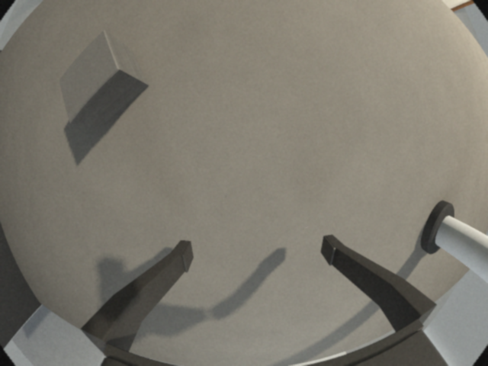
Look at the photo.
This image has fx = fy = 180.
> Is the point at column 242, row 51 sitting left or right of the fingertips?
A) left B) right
A)
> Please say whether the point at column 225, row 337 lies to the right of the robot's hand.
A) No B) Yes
A)
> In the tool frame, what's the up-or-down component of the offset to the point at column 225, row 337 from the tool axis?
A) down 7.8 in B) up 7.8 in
A)
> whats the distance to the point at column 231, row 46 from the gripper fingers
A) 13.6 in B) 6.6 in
B)
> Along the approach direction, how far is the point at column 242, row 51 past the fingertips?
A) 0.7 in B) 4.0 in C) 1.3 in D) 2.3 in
C)
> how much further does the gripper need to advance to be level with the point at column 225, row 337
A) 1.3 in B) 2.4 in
A)
